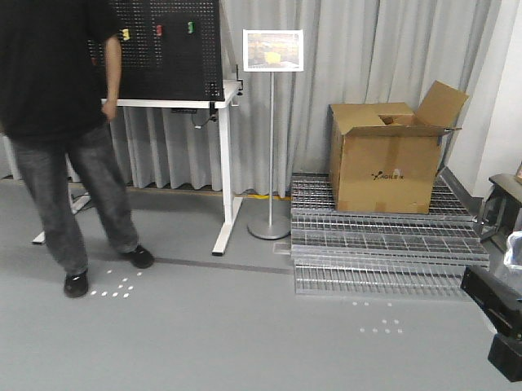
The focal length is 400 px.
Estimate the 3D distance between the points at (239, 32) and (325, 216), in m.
1.240
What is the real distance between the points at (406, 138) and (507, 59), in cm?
75.5
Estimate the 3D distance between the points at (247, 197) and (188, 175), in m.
0.472
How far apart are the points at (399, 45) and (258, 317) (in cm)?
182.9
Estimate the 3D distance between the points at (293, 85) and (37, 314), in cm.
191.0
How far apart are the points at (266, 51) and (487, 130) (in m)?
1.448
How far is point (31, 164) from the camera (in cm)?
165.0
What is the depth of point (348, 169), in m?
2.119
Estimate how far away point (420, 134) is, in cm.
205.1
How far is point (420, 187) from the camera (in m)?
2.180
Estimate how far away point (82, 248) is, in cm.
202.8
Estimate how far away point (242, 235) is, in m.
2.462
